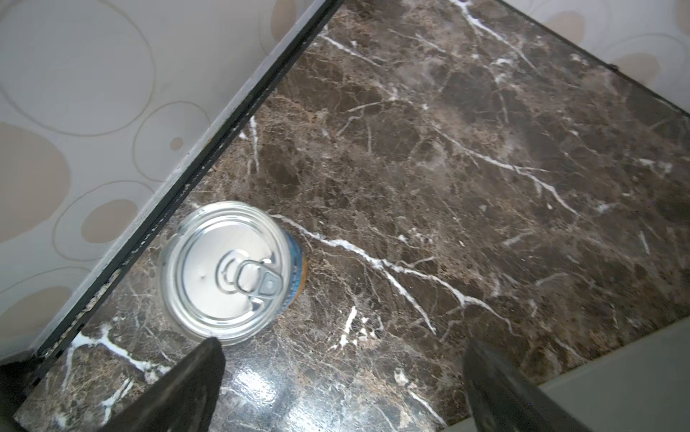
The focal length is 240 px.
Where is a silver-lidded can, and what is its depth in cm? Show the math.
Pixel: (233, 264)
Endpoints: (181, 223), (270, 321)
Apparent span = √((270 − 181)² + (321 − 223)²) = 132 px
Physical span ≈ 8.5 cm
Depth = focal length × physical span / apparent span = 240 × 8.5 / 132 = 15.5 cm
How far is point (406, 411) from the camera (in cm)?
24.4
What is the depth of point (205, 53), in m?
0.273
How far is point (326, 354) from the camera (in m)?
0.251
